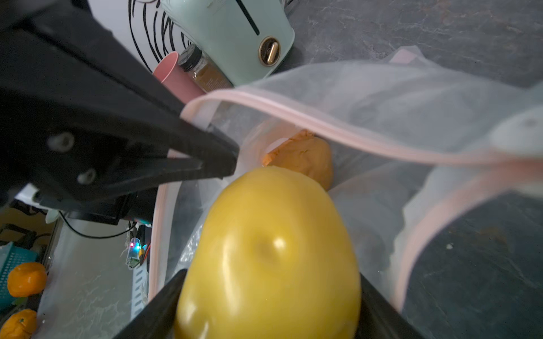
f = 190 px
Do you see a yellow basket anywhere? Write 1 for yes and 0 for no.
0
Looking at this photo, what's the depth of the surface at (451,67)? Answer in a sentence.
Seen from the camera, the surface at (451,67) lies at a depth of 19.9 cm.
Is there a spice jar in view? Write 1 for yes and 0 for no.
1
